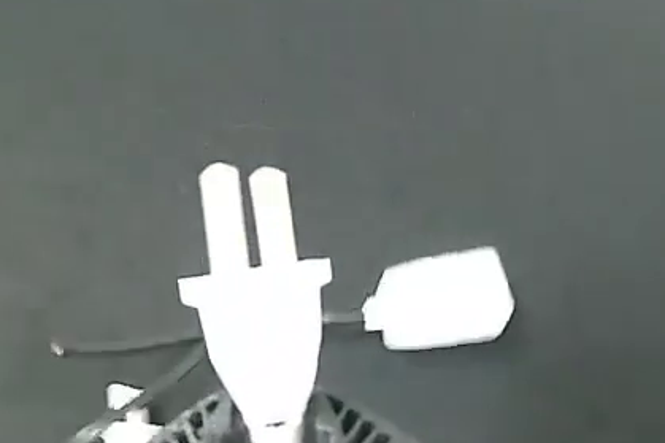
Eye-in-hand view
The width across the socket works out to 3.7 centimeters.
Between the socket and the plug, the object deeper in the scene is the socket.
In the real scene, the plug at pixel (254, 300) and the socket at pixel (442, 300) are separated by 18.4 centimeters, point to point.
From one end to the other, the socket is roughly 6.0 centimeters.
